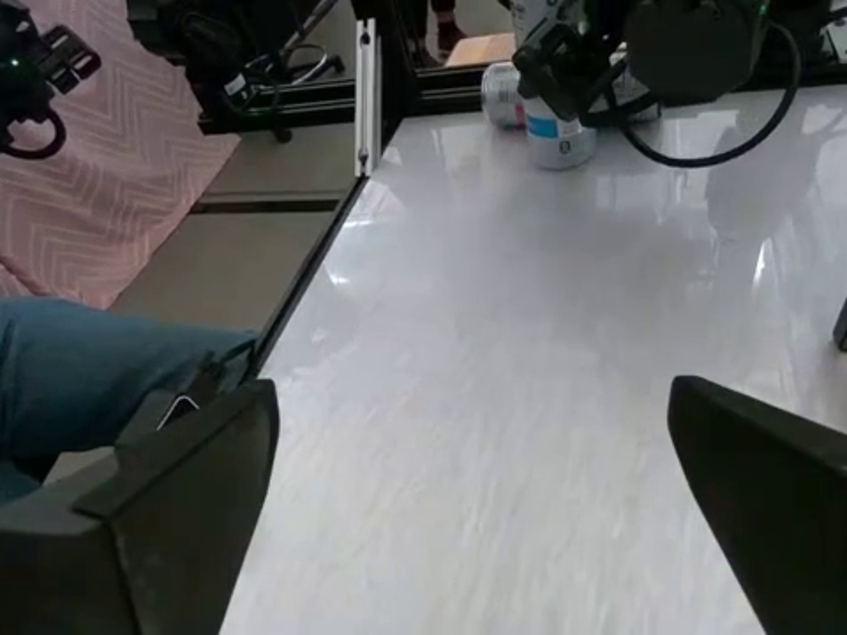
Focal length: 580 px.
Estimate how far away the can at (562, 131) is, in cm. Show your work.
Actual size: about 4.9 cm
Endpoints: (528, 135), (588, 128)
Apparent size = sqrt((588 - 528)^2 + (135 - 128)^2) = 60 px
Distance from the camera = focal length * actual size / apparent size = 580 * 4.9 / 60 = 47.4 cm
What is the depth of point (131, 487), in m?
0.065
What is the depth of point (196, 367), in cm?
38.0
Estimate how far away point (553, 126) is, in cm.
47.1
